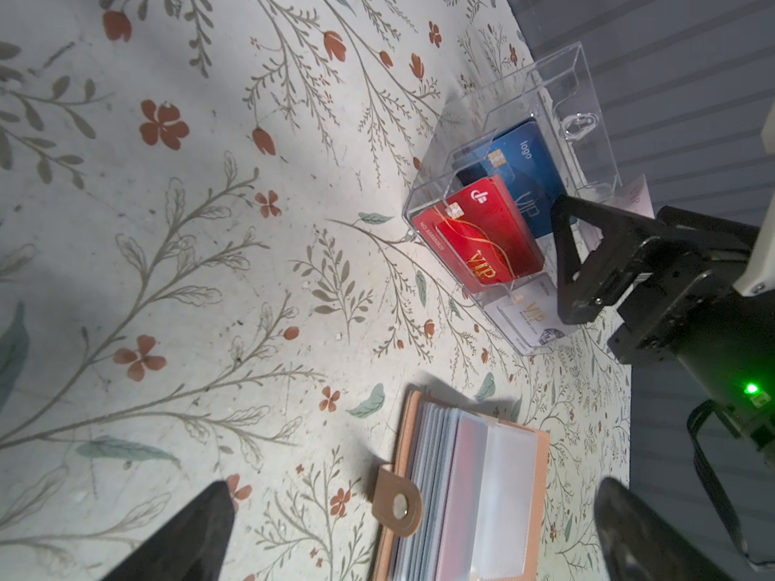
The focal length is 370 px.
- In this wrist camera shot, should the red VIP card at [488, 248] be moved to the right or to the left to line up with the gripper?
A) right
B) left
- B
- Is the card holder at [459, 506] located up or down from the blue card at [527, 162], as seen in the picture?
A) down
B) up
- A
- Up or down in the image: which way must the red VIP card at [488, 248] move to reach the card holder at [459, 506]?
A) up
B) down
- B
- How should the gripper move sideways to line up with the blue card at [527, 162]: to the left or to the right?
A) left
B) right
- B
